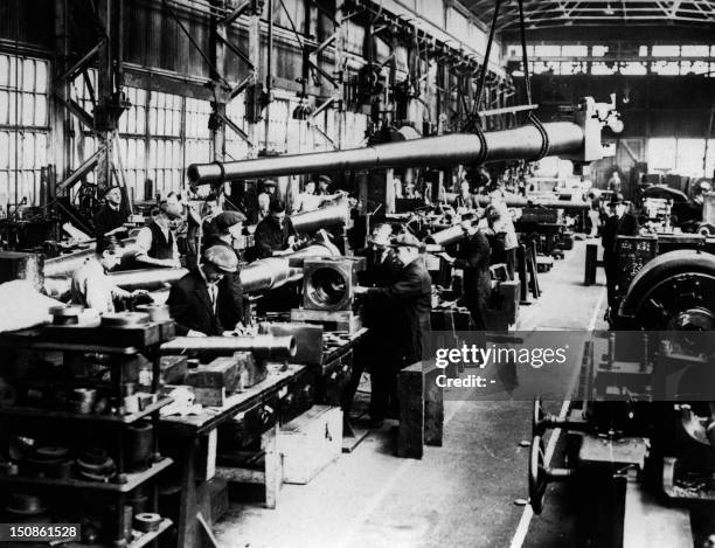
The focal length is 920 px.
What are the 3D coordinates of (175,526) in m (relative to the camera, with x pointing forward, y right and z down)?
(4.88, -0.96, 1.34)

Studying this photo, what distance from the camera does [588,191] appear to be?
2648 centimetres

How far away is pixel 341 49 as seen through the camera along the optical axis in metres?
20.0

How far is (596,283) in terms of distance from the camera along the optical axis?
1731 centimetres

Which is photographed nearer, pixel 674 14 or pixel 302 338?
pixel 302 338

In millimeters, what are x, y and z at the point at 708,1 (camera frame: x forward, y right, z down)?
(30734, 11749, -9110)

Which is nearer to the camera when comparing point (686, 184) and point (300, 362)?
point (300, 362)

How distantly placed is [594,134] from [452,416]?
12.9ft

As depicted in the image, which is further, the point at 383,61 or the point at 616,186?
the point at 616,186

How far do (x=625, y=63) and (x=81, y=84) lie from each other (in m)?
29.8

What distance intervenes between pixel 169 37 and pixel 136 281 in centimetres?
811

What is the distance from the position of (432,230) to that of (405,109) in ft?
24.7

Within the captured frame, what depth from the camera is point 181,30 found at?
14.6m

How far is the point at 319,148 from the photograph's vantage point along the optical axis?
1914 cm

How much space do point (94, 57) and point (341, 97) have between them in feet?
27.0

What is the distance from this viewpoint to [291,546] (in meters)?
5.52

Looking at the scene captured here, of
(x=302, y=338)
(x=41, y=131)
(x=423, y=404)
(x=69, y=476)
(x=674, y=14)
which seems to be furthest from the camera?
(x=674, y=14)

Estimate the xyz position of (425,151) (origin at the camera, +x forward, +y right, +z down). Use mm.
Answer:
(3994, 297, -534)

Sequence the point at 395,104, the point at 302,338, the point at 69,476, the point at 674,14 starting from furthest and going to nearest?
the point at 674,14
the point at 395,104
the point at 302,338
the point at 69,476

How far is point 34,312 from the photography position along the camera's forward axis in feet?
13.9

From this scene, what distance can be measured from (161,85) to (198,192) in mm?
1914

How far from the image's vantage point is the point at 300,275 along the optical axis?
25.3 ft

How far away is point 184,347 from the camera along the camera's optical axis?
5.13 metres
